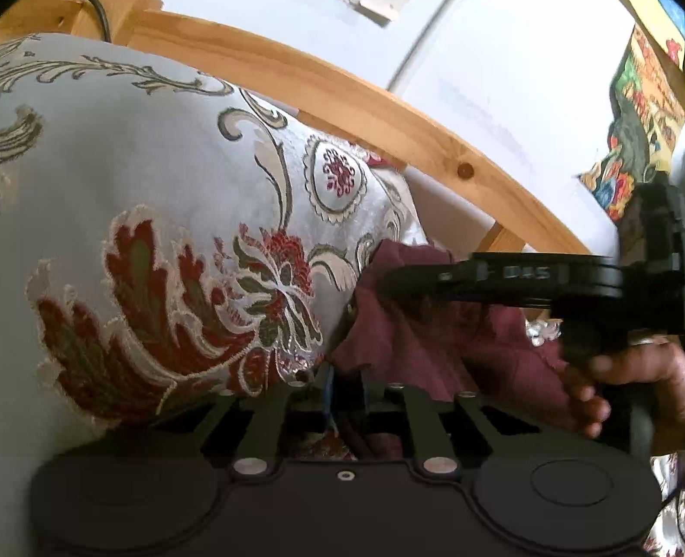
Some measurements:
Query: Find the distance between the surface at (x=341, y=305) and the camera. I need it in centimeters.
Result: 21
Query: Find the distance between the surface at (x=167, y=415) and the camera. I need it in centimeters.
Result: 8
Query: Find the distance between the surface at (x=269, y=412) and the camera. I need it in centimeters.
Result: 8
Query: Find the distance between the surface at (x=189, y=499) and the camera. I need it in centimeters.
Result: 4
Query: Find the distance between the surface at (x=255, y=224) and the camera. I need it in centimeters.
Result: 15
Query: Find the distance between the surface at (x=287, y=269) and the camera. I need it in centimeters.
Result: 17
